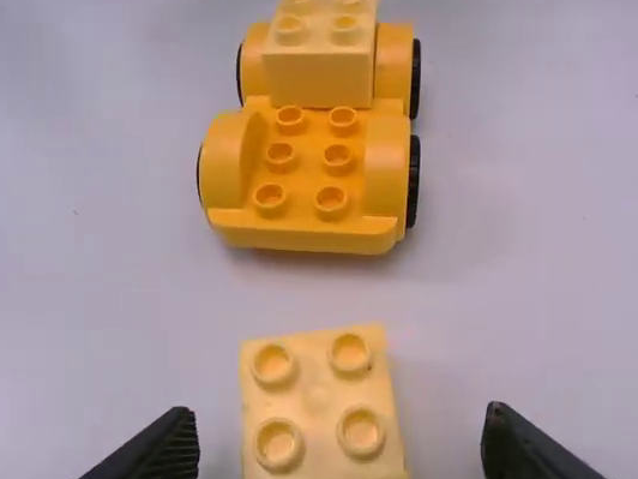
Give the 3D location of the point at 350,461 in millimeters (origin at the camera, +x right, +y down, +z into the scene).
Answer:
(6, 43, 89)

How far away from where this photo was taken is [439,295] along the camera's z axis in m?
0.131

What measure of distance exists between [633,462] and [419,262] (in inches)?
2.79

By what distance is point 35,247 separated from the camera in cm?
15.5

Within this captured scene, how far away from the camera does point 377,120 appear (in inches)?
5.12

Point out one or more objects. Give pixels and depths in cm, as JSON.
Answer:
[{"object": "pale block", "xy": [319, 66], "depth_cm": 13.9}, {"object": "loose block", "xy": [321, 396], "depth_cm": 9.5}]

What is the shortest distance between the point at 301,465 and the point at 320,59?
107 millimetres

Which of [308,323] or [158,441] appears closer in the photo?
[158,441]

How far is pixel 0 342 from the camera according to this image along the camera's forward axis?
13.5 cm

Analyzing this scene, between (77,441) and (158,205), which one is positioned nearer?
(77,441)

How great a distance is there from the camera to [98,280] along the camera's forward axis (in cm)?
14.5

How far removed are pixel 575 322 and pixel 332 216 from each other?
71 millimetres

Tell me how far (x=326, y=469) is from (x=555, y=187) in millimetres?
115

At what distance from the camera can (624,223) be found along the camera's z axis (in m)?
0.139

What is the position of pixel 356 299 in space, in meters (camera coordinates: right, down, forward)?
(0.011, 0.017, 0.133)

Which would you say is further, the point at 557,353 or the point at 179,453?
the point at 557,353

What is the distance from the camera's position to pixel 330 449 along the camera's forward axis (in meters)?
0.090

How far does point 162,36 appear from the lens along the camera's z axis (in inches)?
8.85
